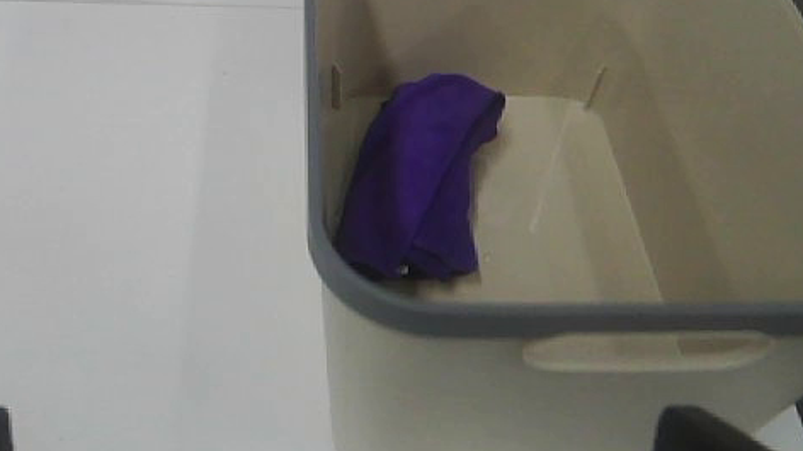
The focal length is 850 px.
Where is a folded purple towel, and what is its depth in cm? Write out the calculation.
Location: (422, 176)
Opposite edges: (355, 167), (474, 187)
Span in the image = sqrt((474 - 355)^2 + (187 - 167)^2) = 121 px
True span: about 8.1 cm
Depth = focal length * true span / span in the image = 850 * 8.1 / 121 = 56.9 cm
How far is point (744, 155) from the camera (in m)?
0.462
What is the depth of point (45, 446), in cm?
47.5
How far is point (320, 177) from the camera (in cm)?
33.1
